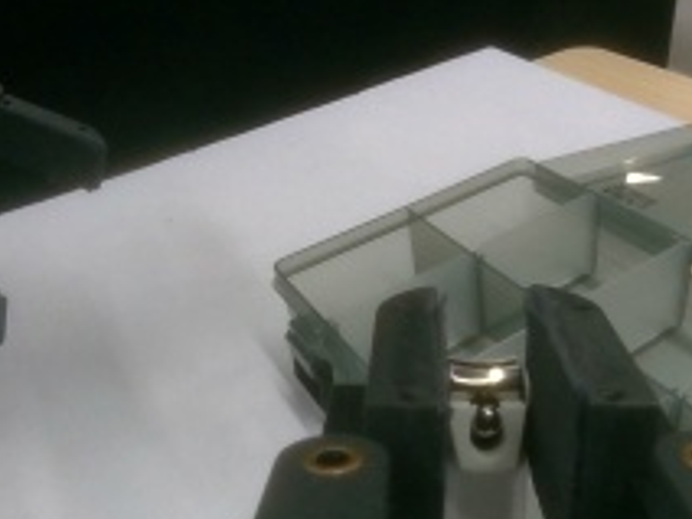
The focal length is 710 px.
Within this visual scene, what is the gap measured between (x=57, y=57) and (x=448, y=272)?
538 millimetres

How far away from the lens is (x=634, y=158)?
1.230ft

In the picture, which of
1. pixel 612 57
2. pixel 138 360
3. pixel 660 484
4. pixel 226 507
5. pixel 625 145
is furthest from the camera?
pixel 612 57

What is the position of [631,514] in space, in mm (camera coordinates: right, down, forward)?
(30, 27, 71)

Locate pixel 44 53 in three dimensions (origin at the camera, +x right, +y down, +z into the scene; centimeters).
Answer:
(-26.5, -18.1, 67.1)

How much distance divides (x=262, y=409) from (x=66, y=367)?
9.8cm

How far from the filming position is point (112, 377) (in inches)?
12.17

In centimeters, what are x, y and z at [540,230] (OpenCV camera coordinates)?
(7.9, -1.2, 28.2)

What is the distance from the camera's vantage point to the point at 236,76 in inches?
31.79

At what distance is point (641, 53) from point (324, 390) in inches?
50.32

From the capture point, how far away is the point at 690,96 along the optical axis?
0.488 metres

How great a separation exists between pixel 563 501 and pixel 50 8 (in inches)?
27.33

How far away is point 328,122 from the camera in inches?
19.09

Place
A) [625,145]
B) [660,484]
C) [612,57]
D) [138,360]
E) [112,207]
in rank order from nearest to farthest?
[660,484] → [138,360] → [625,145] → [112,207] → [612,57]

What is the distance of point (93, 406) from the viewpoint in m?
0.297

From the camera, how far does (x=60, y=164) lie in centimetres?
28.2

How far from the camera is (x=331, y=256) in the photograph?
293 millimetres

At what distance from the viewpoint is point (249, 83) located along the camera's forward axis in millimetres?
823

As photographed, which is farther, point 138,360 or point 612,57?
point 612,57

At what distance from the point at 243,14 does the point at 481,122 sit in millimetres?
432

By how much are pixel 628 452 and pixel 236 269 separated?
30.3 centimetres

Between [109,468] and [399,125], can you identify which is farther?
[399,125]

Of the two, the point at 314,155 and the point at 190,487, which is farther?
the point at 314,155
